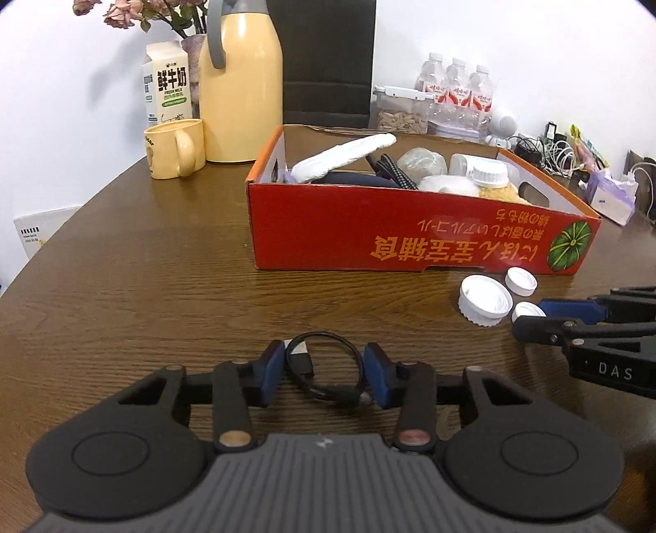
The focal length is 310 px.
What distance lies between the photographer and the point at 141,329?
0.581 feet

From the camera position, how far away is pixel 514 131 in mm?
601

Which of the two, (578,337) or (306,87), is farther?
(306,87)

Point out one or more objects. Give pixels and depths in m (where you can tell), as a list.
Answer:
- black bag [328, 57]: 0.469 m
- yellow thermos [239, 90]: 0.379 m
- yellow mug [174, 147]: 0.368 m
- milk carton [166, 92]: 0.420 m
- coiled black cable [301, 363]

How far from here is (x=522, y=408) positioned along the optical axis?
0.203 ft

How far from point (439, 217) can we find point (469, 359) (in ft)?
0.323

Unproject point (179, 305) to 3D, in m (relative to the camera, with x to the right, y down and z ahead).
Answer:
(-0.103, 0.022, 0.197)

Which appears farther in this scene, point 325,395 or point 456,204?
point 456,204

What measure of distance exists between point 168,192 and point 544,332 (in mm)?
424

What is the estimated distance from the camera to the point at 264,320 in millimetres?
191

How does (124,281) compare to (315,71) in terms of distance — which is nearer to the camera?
(124,281)

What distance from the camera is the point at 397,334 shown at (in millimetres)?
186

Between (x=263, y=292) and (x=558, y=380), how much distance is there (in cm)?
21.6

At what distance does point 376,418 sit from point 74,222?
41.7 centimetres

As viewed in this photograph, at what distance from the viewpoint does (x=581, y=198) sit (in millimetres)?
492

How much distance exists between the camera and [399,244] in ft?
0.712

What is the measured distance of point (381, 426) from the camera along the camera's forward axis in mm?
137

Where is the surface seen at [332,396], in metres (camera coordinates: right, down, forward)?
(0.003, 0.061, 0.145)
